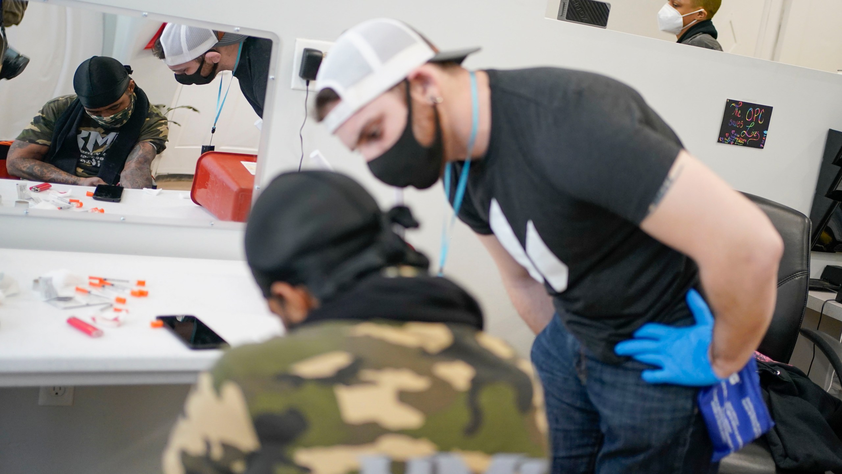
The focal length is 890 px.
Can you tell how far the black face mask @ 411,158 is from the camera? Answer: Around 1.36 m.
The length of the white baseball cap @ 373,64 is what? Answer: Around 0.25 m.
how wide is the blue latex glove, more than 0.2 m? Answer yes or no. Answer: No.
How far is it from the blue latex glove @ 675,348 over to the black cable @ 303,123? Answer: Around 1.03 m.
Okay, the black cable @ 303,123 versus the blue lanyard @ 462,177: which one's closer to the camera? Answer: The blue lanyard.
